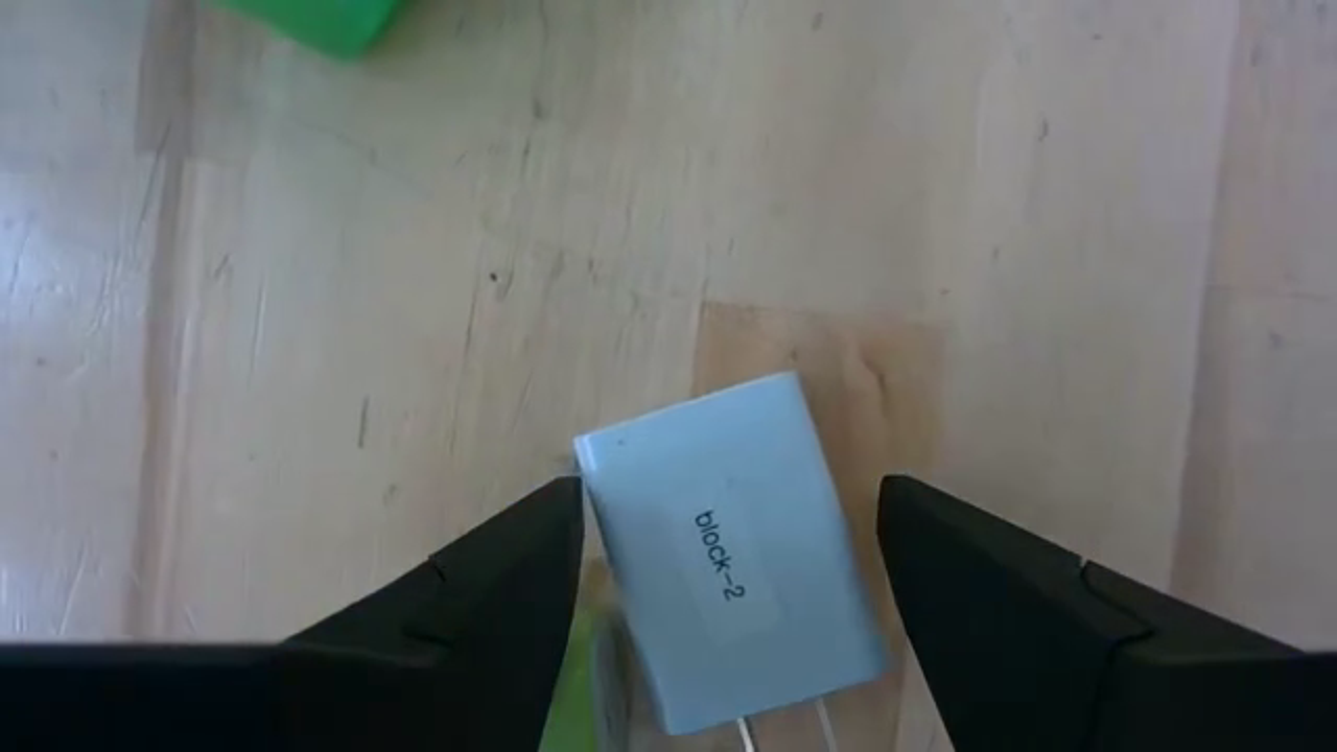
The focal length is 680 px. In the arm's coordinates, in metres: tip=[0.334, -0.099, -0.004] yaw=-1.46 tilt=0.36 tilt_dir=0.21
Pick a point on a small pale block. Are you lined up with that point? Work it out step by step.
Small pale block: pixel (736, 548)
Where the gripper would land: (737, 500)
Offset right in the image ≈ -0.001 m
Offset up in the image ≈ -0.006 m
Image right, in the arm's axes = (cos(yaw), sin(yaw)) = (cos(-1.46), sin(-1.46)) = (0.111, -0.994)
Image up, in the arm's axes = (-sin(yaw), cos(yaw)) = (0.994, 0.111)
Move = offset right × image right + offset up × image up = -0.001 × (0.111, -0.994) + (-0.006) × (0.994, 0.111) = (-0.006, 0.000) m
Target = tip + move = (0.334, -0.099) + (-0.006, 0.000) = (0.328, -0.099) m
Distance to move = √((-0.006)² + 0.000²) = 0.006 m
Lined up (within 0.02 m)? 0.006 < 0.02, so yes
